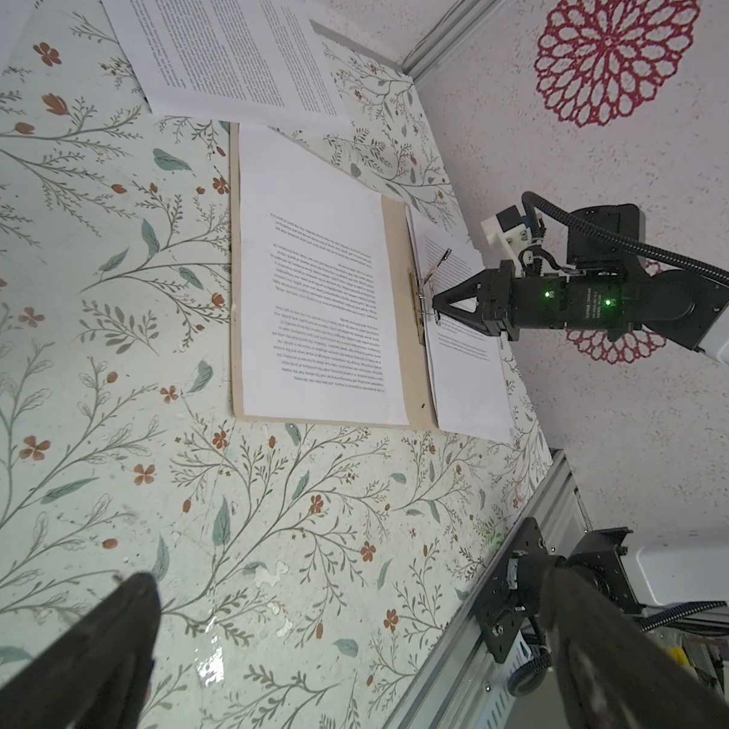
Which image direction, left or right, takes a centred tool toward the paper at x=224, y=59? Return JSON.
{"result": "left"}
Does the paper at x=224, y=59 appear somewhere other than left of the photo's centre? Return JSON.
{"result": "no"}
